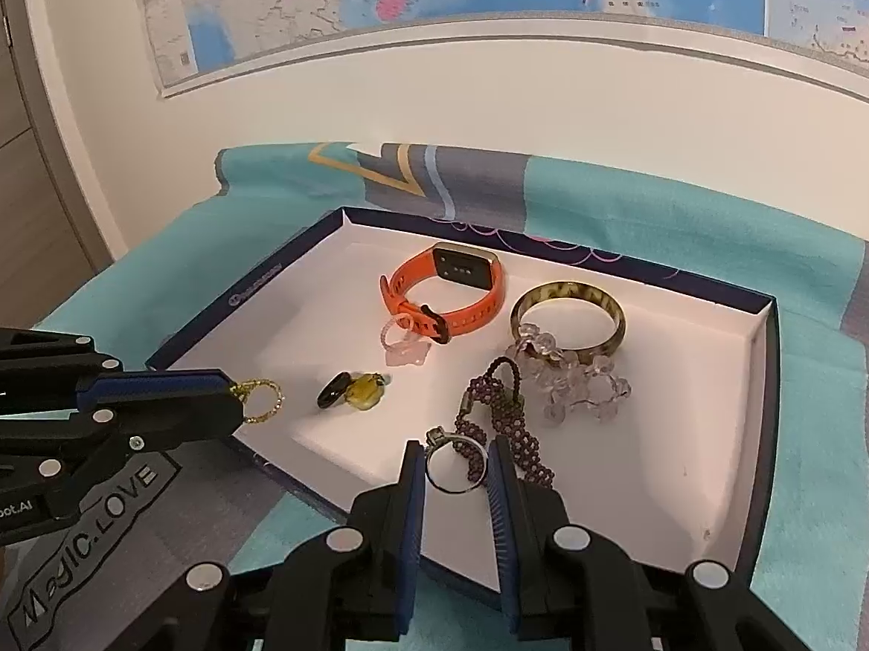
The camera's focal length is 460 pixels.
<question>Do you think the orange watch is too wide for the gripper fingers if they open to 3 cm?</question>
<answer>yes</answer>
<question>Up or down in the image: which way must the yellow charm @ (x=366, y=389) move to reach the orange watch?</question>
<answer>up</answer>
